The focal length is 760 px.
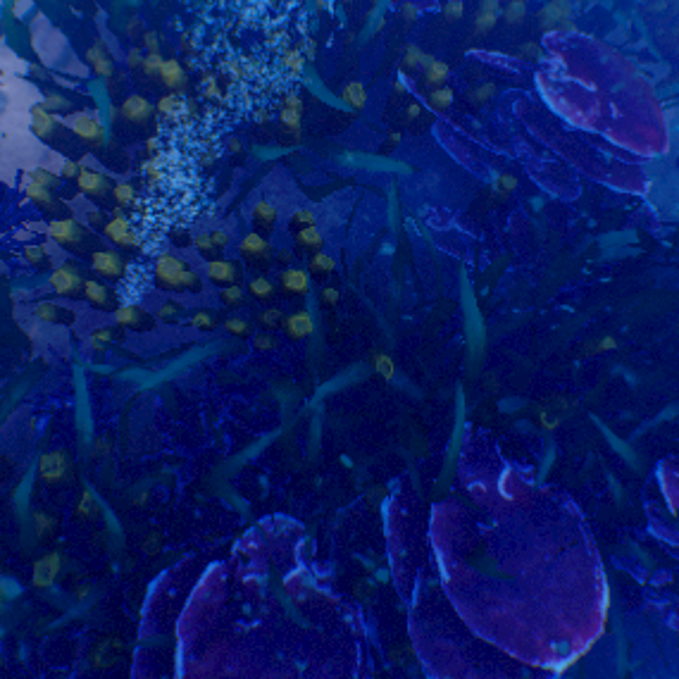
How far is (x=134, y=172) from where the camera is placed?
4761 mm

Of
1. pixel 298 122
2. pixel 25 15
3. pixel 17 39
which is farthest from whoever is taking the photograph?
pixel 25 15

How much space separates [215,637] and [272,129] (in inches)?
113

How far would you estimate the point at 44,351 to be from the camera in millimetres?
4606

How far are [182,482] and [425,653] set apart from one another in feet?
5.10

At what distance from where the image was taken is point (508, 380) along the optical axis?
4.63 meters

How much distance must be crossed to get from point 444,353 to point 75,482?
2.20 metres

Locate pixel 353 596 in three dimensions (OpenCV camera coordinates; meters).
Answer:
(0.09, 1.24, 4.05)

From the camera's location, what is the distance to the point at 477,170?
5.09 m

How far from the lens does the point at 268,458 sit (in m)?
4.50

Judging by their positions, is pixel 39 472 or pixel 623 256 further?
pixel 623 256

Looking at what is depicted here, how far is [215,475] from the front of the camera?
4.13 metres

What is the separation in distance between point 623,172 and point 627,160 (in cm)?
10

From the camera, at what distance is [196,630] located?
378 cm

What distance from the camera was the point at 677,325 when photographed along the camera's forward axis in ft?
15.4

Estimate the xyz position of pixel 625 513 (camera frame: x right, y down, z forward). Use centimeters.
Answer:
(167, 97, 454)

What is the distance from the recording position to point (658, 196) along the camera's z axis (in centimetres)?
610

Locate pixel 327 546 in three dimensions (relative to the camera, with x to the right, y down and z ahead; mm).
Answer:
(-51, 1088, 4391)

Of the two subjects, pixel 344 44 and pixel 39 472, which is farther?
pixel 344 44

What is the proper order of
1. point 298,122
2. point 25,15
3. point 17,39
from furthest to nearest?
point 25,15 > point 298,122 > point 17,39

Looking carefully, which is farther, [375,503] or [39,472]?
[375,503]

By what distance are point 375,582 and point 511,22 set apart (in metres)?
3.72

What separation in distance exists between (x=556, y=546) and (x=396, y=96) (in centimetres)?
286
